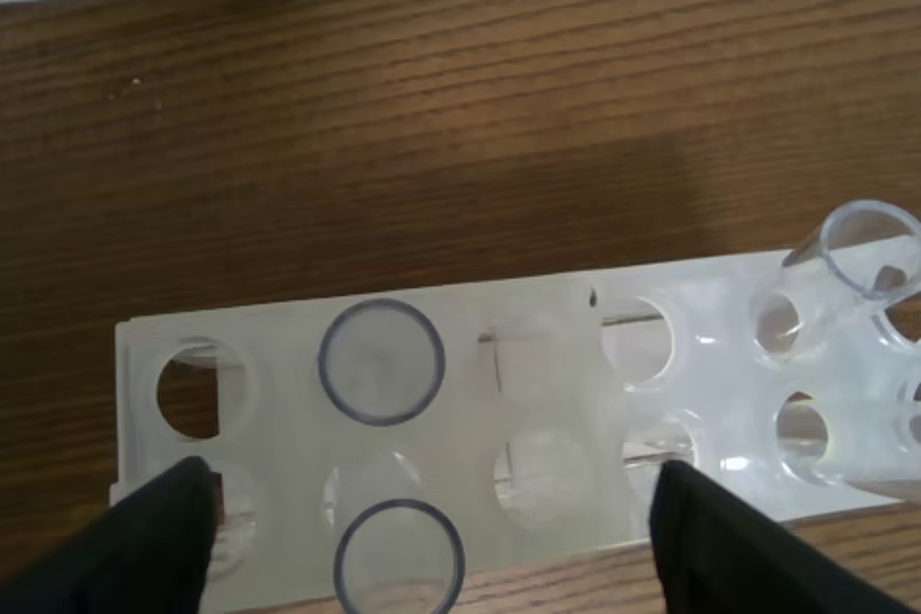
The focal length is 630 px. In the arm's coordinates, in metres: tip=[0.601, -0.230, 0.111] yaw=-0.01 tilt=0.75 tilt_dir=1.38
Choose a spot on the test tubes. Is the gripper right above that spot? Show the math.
Test tubes: pixel (384, 359)
Going straight down, the gripper lands at: (416, 486)
Error right in the picture ≈ -0.007 m
Error up in the picture ≈ 0.023 m
Picture right, in the arm's axes = (cos(yaw), sin(yaw)) = (cos(-0.01), sin(-0.01)) = (1.000, -0.010)
Picture up, in the arm's axes = (-sin(yaw), cos(yaw)) = (0.010, 1.000)
Move = error right × picture right + error up × picture up = -0.007 × (1.000, -0.010) + 0.023 × (0.010, 1.000) = (-0.007, 0.023) m
Target = tip + move = (0.601, -0.230) + (-0.007, 0.023) = (0.594, -0.207) m
Length of the move = √((-0.007)² + 0.023²) = 0.024 m
Lined up (within 0.02 m)? 0.024 ≥ 0.02, so no
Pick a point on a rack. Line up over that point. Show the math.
Rack: pixel (550, 371)
Going straight down, the gripper lands at: (416, 486)
Error right in the picture ≈ 0.026 m
Error up in the picture ≈ 0.022 m
Picture right, in the arm's axes = (cos(yaw), sin(yaw)) = (cos(-0.01), sin(-0.01)) = (1.000, -0.010)
Picture up, in the arm's axes = (-sin(yaw), cos(yaw)) = (0.010, 1.000)
Move = error right × picture right + error up × picture up = 0.026 × (1.000, -0.010) + 0.022 × (0.010, 1.000) = (0.026, 0.022) m
Target = tip + move = (0.601, -0.230) + (0.026, 0.022) = (0.627, -0.208) m
Length of the move = √(0.026² + 0.022²) = 0.034 m
Lined up to begin with (within 0.02 m)? 0.034 ≥ 0.02, so no
